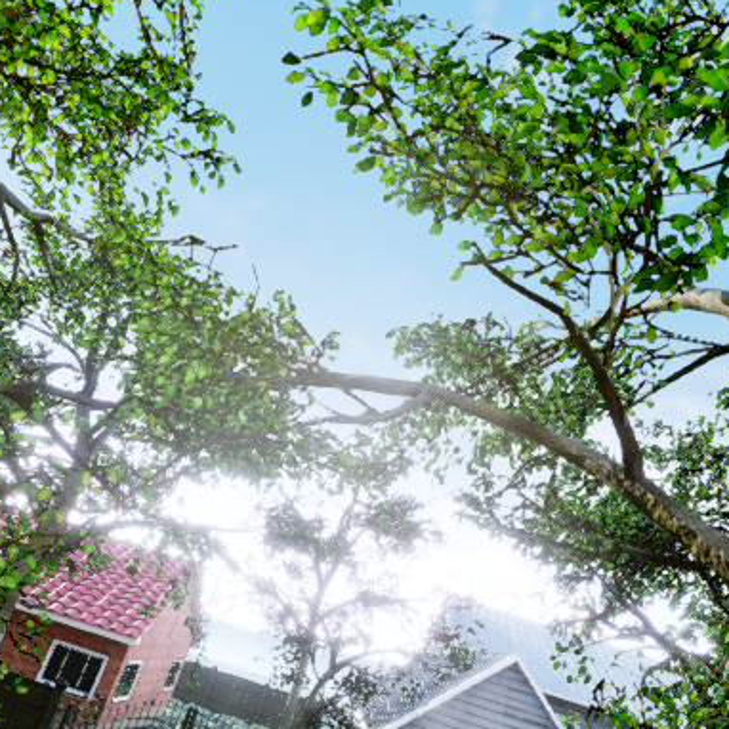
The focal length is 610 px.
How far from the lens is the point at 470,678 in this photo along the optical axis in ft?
55.8

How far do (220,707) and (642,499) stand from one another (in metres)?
36.3

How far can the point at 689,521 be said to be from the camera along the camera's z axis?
5141mm

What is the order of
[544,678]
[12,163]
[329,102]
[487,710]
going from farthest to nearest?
1. [544,678]
2. [487,710]
3. [12,163]
4. [329,102]

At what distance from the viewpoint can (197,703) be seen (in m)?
34.2

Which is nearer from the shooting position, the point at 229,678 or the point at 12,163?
the point at 12,163

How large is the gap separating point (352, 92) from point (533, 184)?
1.52 meters

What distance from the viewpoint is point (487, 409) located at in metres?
6.89

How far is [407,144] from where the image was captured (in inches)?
186

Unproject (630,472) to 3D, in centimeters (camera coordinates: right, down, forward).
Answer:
(251, 104, 564)

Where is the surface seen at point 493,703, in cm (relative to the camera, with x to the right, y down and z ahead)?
(377, 991, 1665)

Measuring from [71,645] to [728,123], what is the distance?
23248 millimetres

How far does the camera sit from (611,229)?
4014 millimetres

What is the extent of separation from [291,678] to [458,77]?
17312 mm

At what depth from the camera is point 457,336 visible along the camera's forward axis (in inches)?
621

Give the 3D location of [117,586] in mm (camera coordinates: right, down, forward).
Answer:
(-9317, 8476, 22262)

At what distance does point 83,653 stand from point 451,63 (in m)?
21.1

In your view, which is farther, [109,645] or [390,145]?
[109,645]

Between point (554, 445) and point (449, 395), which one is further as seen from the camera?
point (449, 395)

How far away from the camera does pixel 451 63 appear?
7217mm

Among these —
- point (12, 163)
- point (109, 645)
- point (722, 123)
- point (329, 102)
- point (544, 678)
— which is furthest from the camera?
point (544, 678)

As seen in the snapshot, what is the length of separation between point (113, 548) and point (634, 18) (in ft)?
88.2

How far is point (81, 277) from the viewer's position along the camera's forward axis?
49.3 ft
